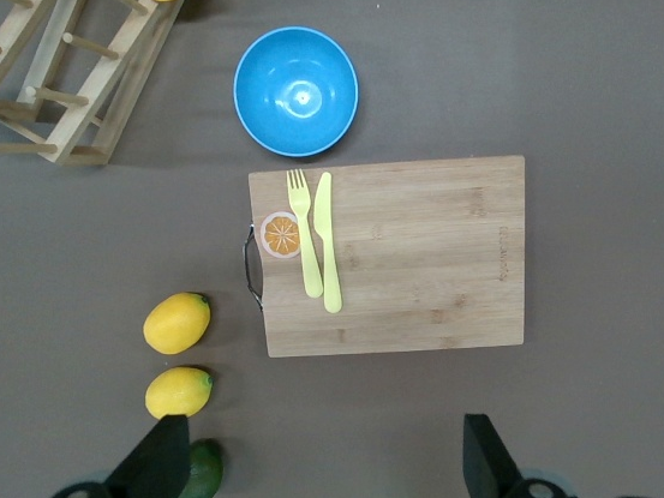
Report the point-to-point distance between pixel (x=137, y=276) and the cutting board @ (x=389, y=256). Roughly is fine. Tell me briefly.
Roughly 13 inches.
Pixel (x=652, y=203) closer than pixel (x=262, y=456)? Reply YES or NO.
YES
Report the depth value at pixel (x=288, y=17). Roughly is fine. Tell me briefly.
Somewhere near 21 inches.
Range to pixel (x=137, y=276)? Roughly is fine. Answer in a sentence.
I'd say 24 inches.
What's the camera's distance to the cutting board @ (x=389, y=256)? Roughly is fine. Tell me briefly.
Looks like 22 inches.
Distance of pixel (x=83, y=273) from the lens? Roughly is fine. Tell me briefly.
Depth: 24 inches.
